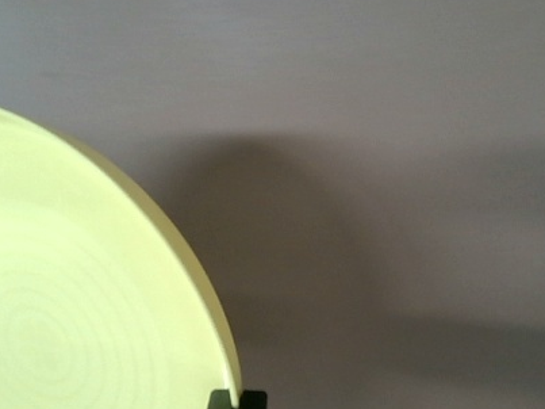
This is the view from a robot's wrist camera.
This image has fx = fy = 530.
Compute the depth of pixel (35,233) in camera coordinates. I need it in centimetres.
18.0 cm
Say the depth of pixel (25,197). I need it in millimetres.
176 mm
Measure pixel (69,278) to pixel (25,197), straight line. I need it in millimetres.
31 mm
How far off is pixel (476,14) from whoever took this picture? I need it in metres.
0.215 m
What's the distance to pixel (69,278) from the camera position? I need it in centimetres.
18.0 cm
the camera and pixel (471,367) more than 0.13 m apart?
yes
